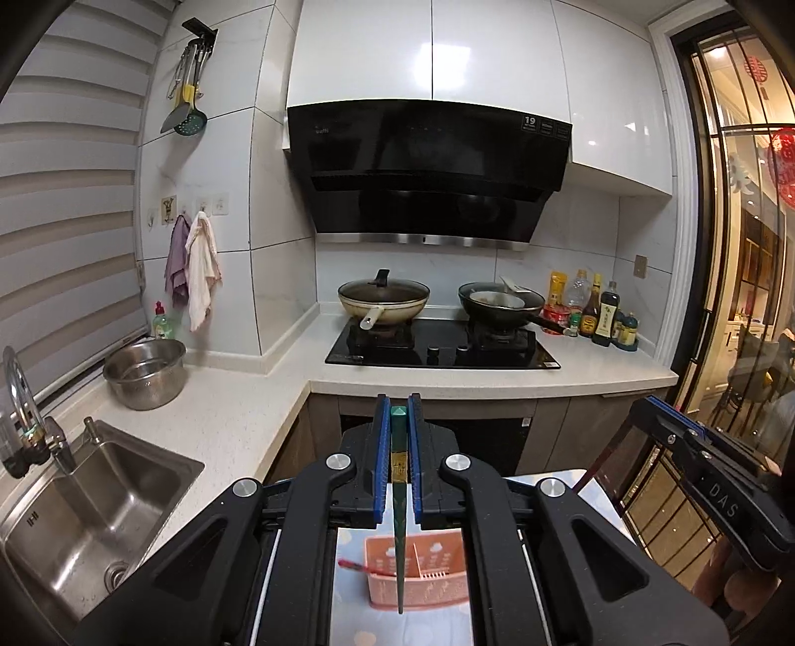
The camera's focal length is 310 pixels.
[request] Give your best guess for how wide the lidded wok is. Give it in centimetres. Number only.
[reply] 17.6
[request] depth of the red chopstick
Give it in centimetres. Number only.
[reply] 23.6
[request] In terms of depth, which comes first from the camera: the pink slotted utensil basket or the black hob?
[reply] pink slotted utensil basket
[request] Roughly how long would you say the lidded wok is? Give it in centimetres. Number only.
[reply] 29.4
